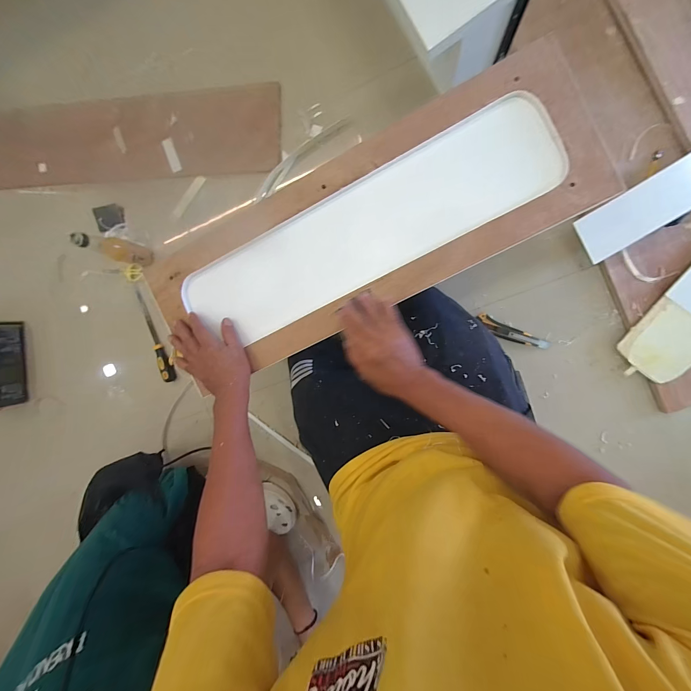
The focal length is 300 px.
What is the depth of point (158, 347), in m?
0.78
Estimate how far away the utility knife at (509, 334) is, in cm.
69.8
